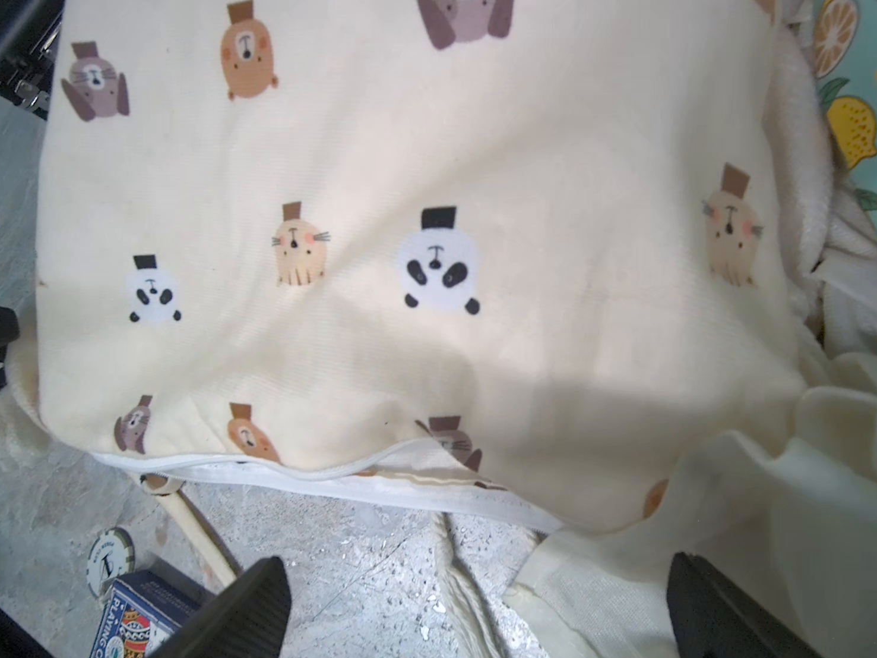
(1) You're trying to reach the cloth near (x=386, y=226). Move left or right?
[A] right [B] left
Solution: [B]
(2) Can you tell how far the cloth near (x=386, y=226) is from the camera?
[A] 14 cm [B] 26 cm
Solution: [A]
(3) What vertical correction in the tool frame aligns the tool tip with the cloth near (x=386, y=226)?
[A] down by 6 cm [B] up by 6 cm
Solution: [B]
